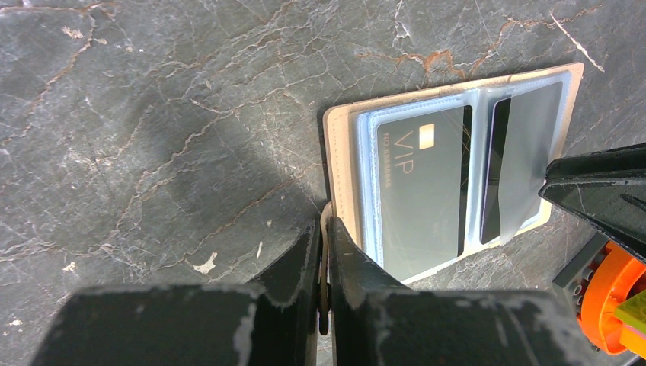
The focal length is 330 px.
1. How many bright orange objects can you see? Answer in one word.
One
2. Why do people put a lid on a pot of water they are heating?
To make it boil faster
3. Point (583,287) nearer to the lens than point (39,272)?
no
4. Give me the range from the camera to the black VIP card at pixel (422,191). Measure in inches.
6.5 in
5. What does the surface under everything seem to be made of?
It looks like dark grey stone with lighter and rusty veins.
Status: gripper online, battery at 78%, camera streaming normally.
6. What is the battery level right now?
The battery is at 78%.
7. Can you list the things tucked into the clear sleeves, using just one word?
Cards
